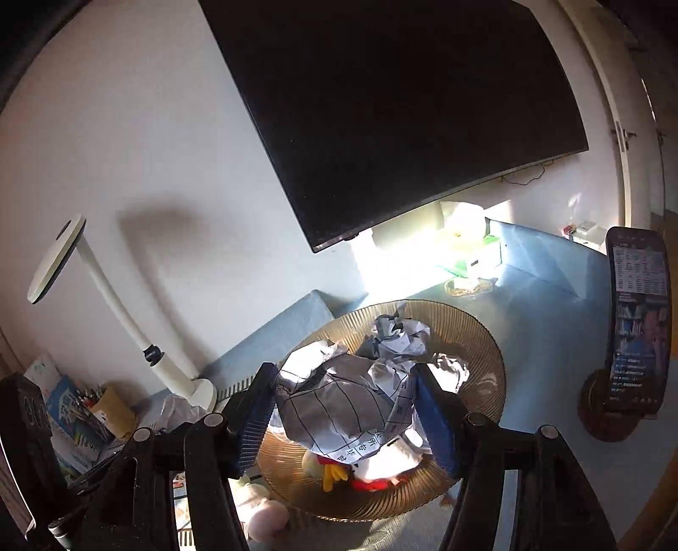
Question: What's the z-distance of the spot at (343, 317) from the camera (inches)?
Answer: Roughly 14.1 inches

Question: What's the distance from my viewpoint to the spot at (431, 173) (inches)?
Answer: Roughly 14.5 inches

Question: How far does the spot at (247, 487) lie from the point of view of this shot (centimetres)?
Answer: Roughly 22.9 centimetres

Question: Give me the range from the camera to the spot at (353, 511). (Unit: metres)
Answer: Roughly 0.152 metres

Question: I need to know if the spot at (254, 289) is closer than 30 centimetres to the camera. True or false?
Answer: False

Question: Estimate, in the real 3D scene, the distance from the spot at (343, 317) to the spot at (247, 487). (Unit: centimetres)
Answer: Roughly 25.5 centimetres

